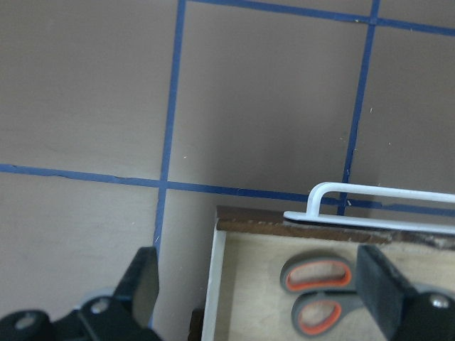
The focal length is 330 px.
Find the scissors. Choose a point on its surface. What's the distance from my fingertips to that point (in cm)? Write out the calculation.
Where the fingertips would meet: at (257, 250), depth ≈ 15.9 cm
Scissors: at (321, 277), depth ≈ 33.0 cm
Ahead = object depth − fingertip depth = 33.0 − 15.9 = 17.1 cm
Right of the fingertips ≈ 7.6 cm
Down from the fingertips ≈ 6.9 cm
Straight-line distance = √(ahead² + right² + down²) = √(17.1² + 7.6² + 6.9²) = 19.9 cm
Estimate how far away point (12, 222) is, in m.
0.43
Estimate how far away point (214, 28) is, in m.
0.41
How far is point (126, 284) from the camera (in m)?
0.11
